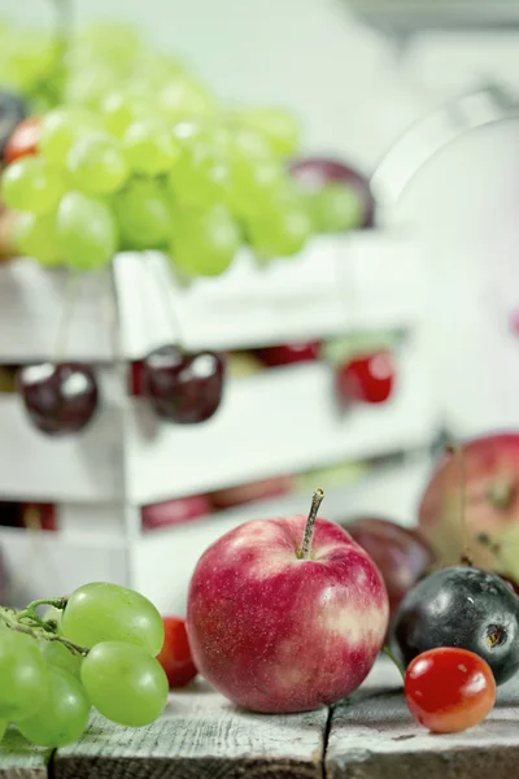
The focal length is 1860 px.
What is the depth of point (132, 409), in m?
0.610
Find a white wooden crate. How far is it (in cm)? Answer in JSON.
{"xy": [277, 430], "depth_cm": 68.1}
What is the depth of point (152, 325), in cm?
61.1
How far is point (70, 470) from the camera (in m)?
0.625
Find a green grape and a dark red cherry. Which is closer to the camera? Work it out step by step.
Green grape: at (112, 617), depth: about 45.5 cm
Dark red cherry: at (59, 396), depth: about 58.7 cm
Comparison: 45.5 < 58.7
Closer to the camera: green grape
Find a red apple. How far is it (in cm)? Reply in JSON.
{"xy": [286, 614], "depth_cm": 46.0}
